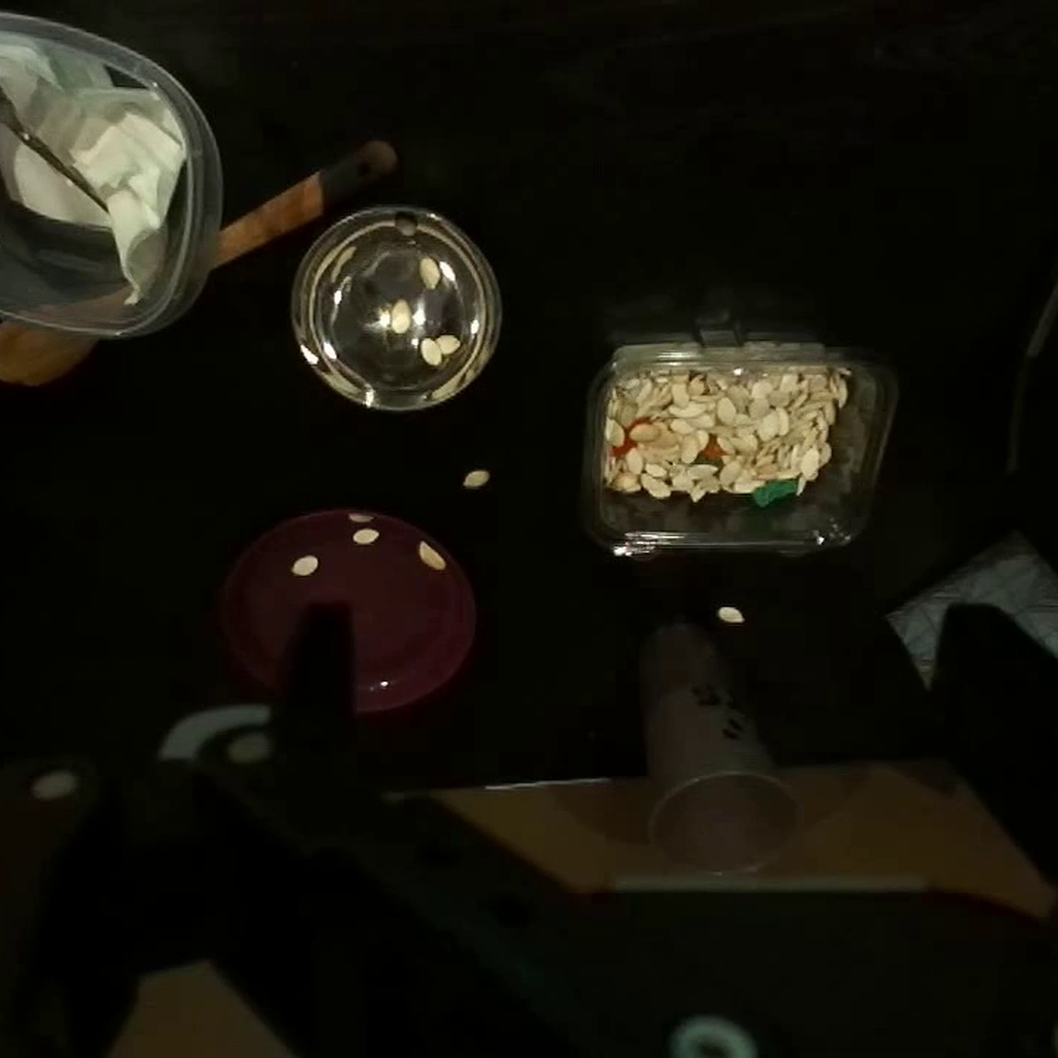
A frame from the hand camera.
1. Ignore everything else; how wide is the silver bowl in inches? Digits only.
4.9
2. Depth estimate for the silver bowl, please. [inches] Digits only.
25.2
